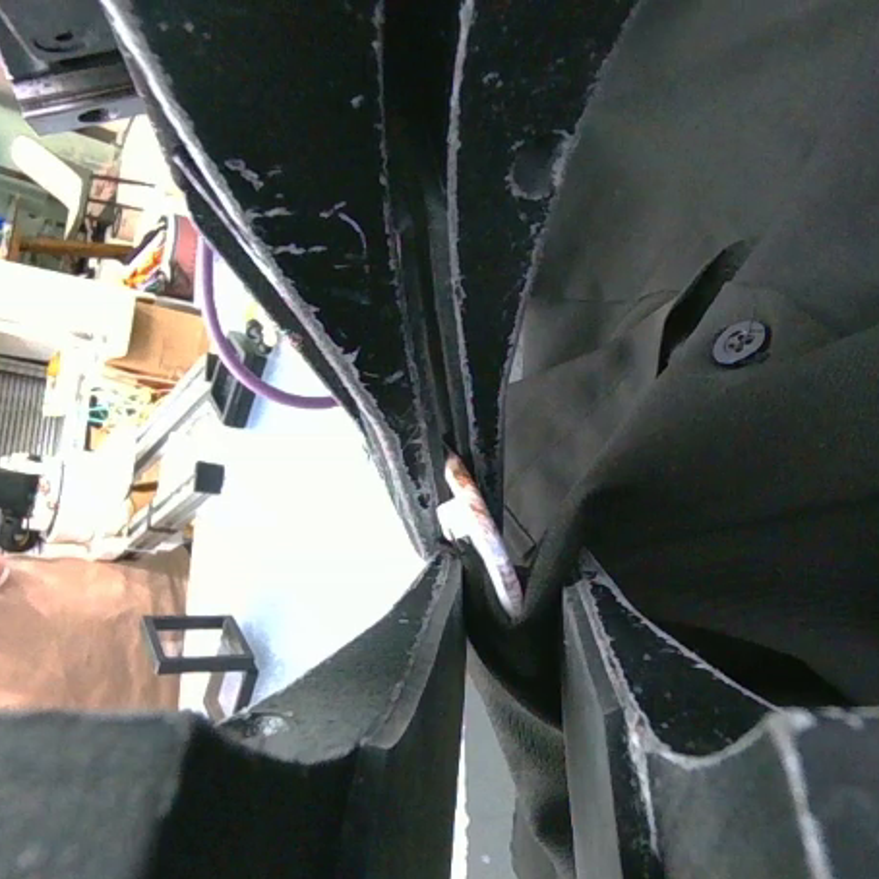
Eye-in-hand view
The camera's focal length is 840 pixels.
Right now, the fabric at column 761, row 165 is 22.3 cm from the gripper tips.
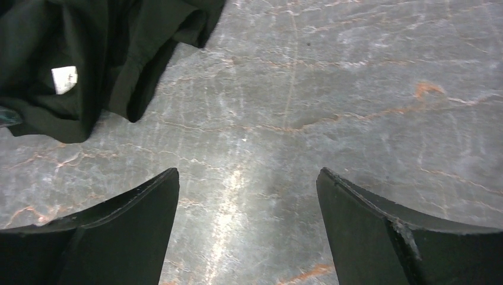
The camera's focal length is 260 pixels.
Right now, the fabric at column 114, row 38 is 24.9 cm from the gripper tips.
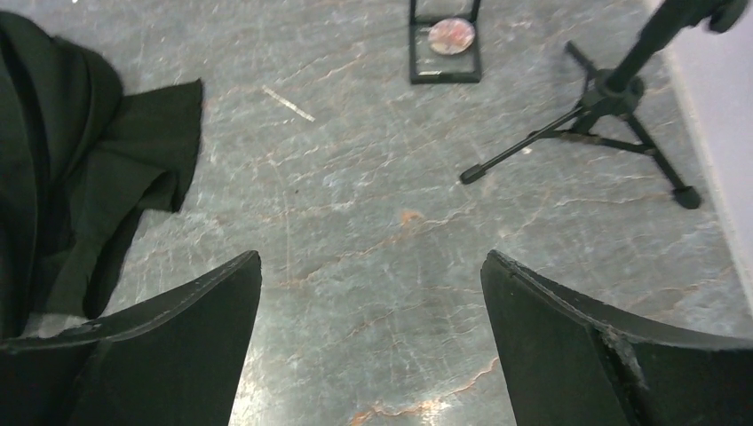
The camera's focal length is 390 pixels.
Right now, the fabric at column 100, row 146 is 34.5 cm from the gripper tips.
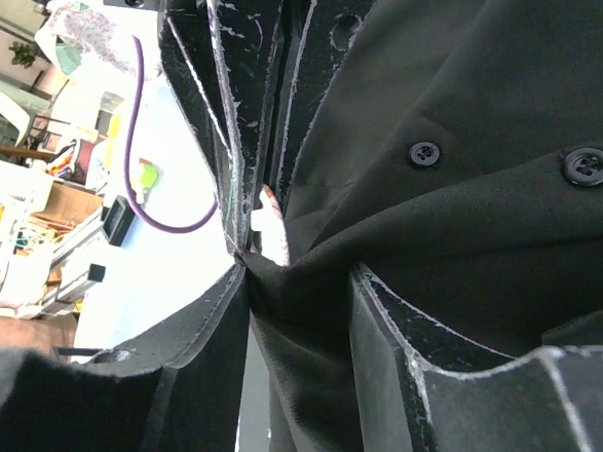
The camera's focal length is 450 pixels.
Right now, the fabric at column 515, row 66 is 15.0 cm from the gripper tips.
